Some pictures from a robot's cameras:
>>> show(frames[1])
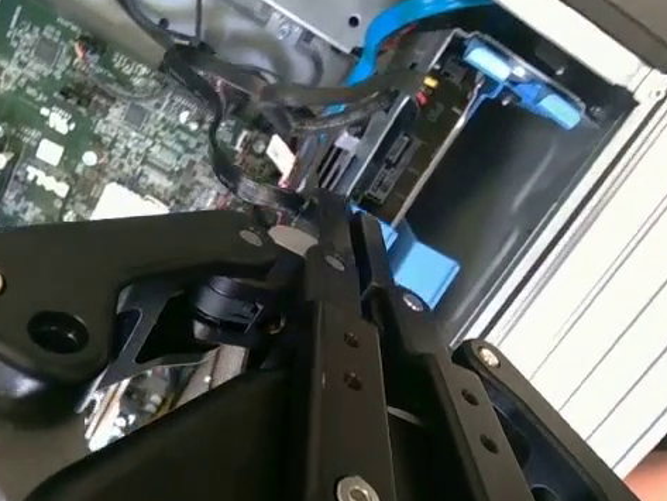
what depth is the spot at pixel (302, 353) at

~9.1 cm.

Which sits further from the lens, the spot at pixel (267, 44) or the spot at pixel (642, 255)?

The spot at pixel (642, 255).

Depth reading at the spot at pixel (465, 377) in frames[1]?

~10.0 cm.

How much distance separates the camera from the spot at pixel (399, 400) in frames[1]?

~10.4 cm.

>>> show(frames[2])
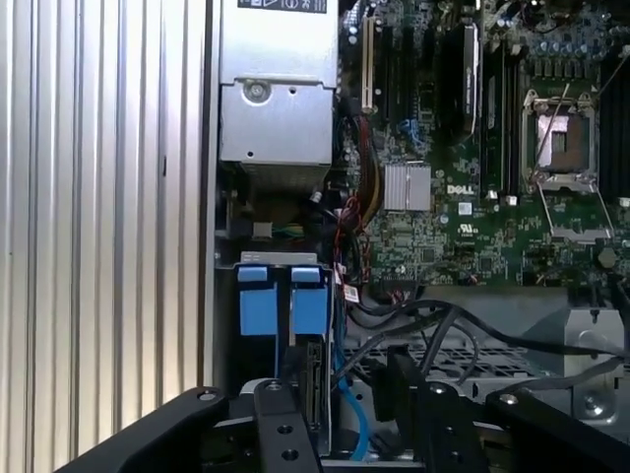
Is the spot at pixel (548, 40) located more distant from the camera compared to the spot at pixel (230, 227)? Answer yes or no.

Yes.

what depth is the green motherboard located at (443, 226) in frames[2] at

~38.1 cm.

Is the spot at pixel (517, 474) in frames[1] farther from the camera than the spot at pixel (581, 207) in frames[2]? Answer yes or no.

No.

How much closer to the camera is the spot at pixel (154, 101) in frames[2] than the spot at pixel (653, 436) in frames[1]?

8.7 cm.

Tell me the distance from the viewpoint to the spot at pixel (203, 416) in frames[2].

~10.0 cm.

